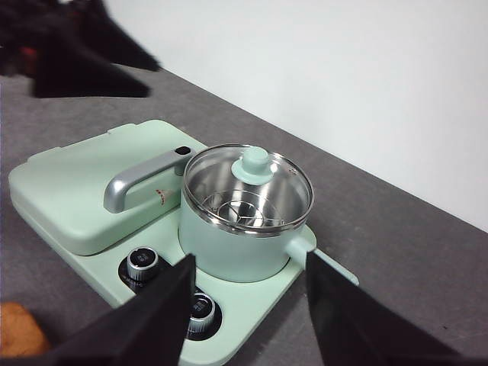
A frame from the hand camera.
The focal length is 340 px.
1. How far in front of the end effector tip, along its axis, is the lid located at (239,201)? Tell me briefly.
31.0 cm from the fingertips.
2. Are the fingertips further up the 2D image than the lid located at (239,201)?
No.
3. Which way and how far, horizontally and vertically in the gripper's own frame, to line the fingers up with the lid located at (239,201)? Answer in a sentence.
The gripper should go 1.4 cm to the left and 11.7 cm down.
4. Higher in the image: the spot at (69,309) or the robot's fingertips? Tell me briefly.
The robot's fingertips are higher in the image.
